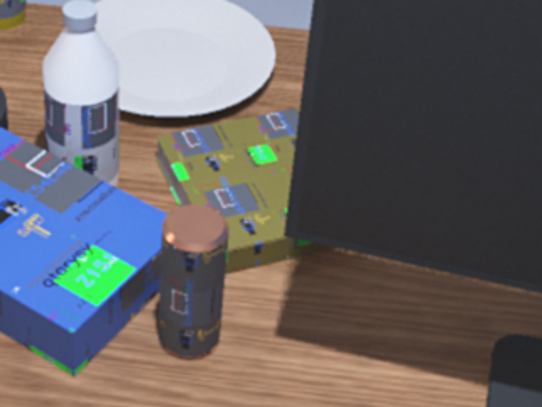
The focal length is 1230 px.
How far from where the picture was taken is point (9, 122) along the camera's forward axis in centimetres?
124.9

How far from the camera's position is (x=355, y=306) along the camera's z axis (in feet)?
3.621

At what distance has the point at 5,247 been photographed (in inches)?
40.96

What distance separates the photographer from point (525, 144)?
0.842m

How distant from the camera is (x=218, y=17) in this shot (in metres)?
1.392

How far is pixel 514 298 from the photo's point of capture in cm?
112.9

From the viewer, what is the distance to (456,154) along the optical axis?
860 mm

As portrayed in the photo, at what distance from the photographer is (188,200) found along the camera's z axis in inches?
45.36
